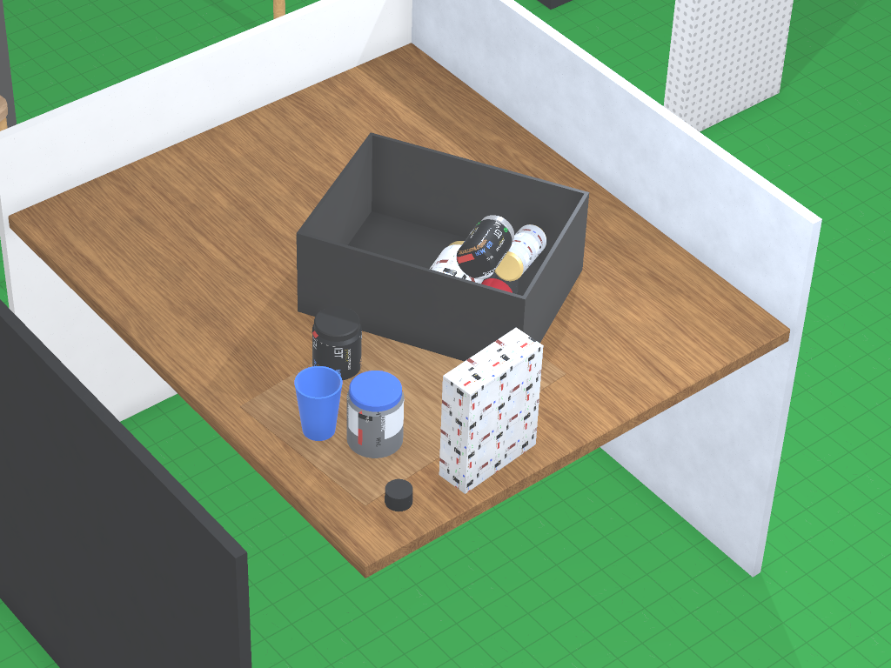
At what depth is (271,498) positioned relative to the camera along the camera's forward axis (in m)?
4.47

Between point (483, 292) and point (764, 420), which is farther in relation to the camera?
point (764, 420)

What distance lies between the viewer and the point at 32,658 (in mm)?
4156

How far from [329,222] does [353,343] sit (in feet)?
0.90

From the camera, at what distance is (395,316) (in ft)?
12.68

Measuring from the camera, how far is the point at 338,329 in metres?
3.77

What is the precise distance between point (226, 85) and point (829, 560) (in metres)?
1.42

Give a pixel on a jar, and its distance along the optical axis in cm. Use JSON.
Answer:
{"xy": [375, 414], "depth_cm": 362.5}

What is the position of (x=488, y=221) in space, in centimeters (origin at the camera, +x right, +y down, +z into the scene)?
(7.0, -18.4, 384.8)

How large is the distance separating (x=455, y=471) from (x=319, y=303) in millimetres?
448

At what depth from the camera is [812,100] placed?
5.47 metres

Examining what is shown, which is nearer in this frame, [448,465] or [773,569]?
[448,465]

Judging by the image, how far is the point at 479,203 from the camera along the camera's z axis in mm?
4038

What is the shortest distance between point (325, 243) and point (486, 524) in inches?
33.01

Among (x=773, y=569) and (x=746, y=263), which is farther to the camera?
(x=773, y=569)

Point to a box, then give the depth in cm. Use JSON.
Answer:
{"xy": [490, 410], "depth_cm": 356.7}

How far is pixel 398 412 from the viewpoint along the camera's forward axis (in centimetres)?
364.4

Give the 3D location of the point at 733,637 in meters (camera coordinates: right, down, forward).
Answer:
(0.518, 0.548, 4.240)

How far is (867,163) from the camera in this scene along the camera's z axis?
5.30 meters
